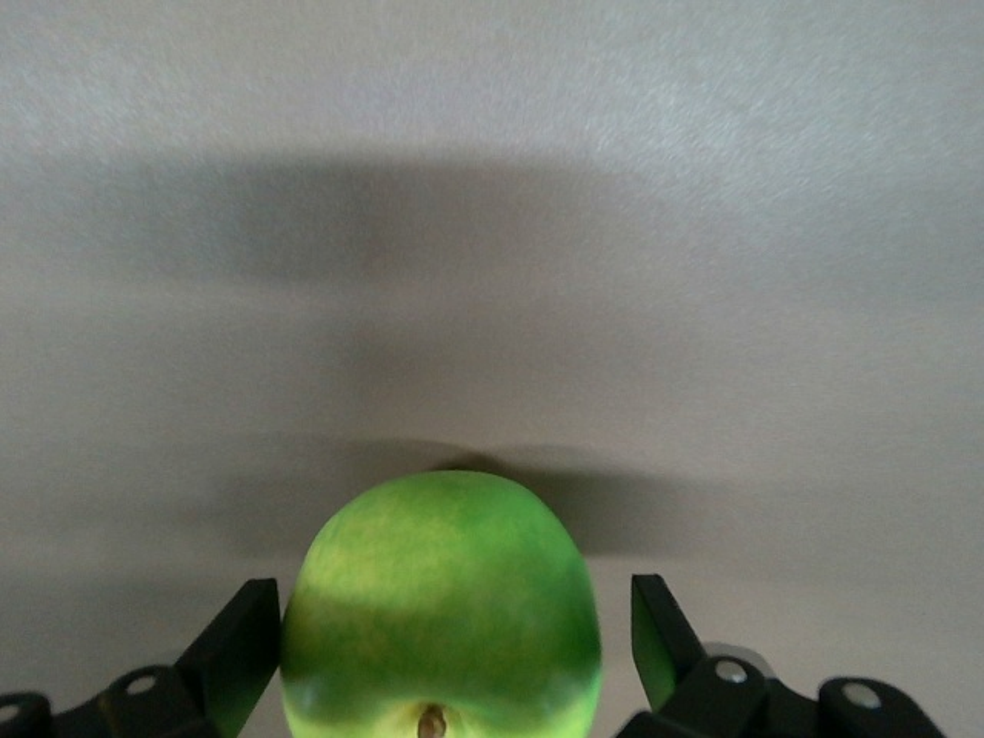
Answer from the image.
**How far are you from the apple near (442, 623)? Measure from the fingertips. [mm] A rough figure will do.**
43mm.

